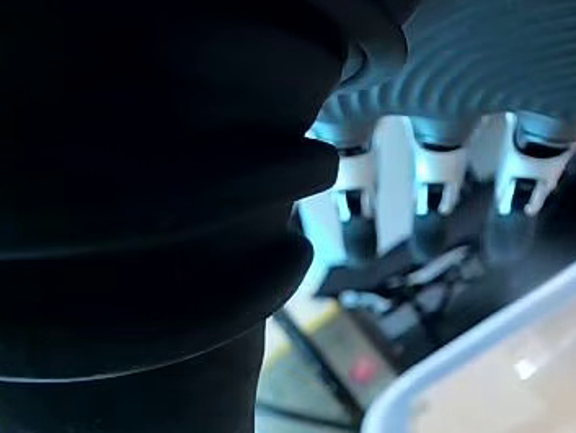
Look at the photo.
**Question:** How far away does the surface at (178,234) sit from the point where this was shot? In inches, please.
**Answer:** About 2.2 inches.

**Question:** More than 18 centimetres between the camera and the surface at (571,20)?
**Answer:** No.

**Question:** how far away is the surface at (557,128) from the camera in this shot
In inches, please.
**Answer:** About 4.4 inches.

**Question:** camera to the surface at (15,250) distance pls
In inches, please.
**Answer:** About 2.0 inches.

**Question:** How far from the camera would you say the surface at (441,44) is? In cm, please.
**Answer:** About 8.9 centimetres.

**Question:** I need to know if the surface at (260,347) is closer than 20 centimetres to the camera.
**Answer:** Yes.

